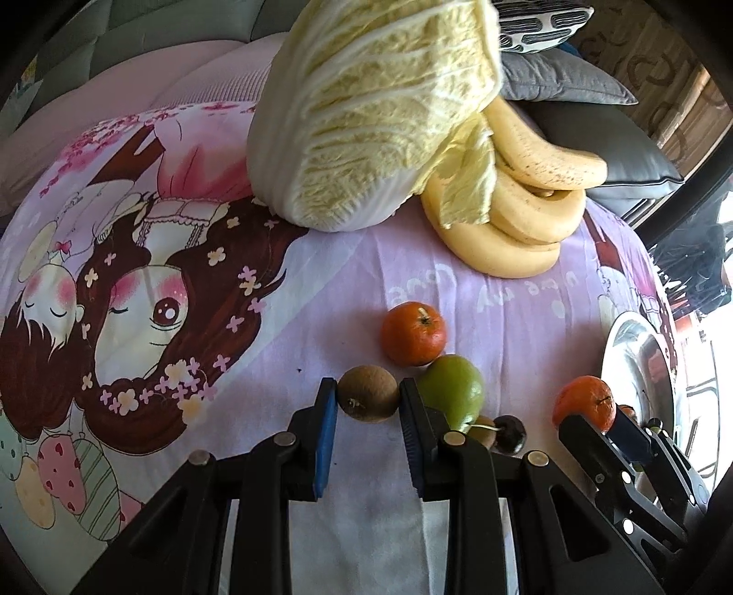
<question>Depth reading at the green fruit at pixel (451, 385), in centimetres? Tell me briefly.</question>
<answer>The green fruit at pixel (451, 385) sits about 13.5 cm away.</answer>
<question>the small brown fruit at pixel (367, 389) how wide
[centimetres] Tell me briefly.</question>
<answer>Around 2.5 cm, I'd say.</answer>
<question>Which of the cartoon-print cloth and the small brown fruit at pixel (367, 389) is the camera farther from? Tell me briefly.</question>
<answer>The cartoon-print cloth is further away.</answer>
